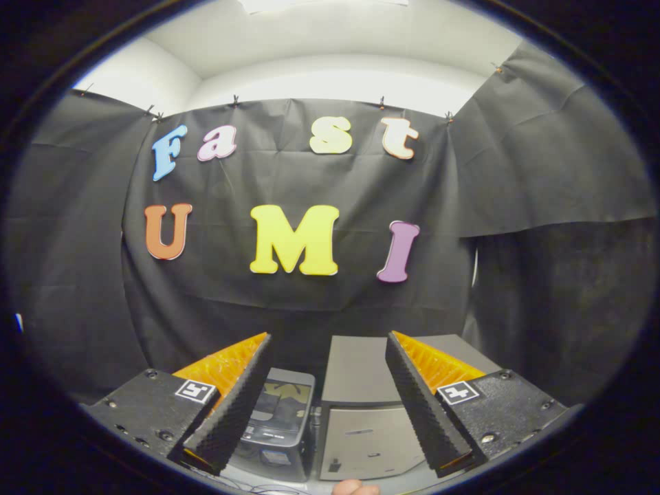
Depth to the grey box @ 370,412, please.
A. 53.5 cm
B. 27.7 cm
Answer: B. 27.7 cm
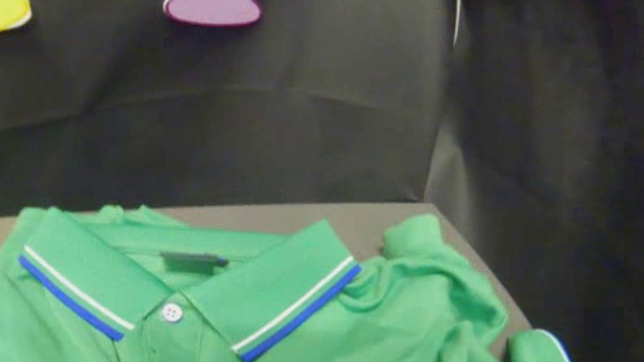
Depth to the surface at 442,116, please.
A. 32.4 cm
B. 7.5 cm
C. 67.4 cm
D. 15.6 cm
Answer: C. 67.4 cm
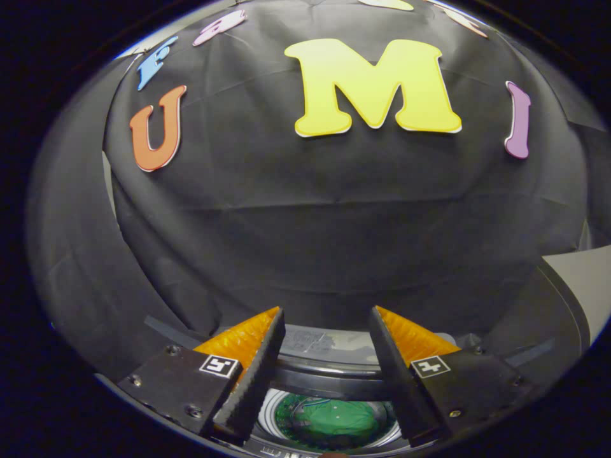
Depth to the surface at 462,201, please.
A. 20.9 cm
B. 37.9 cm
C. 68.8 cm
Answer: B. 37.9 cm
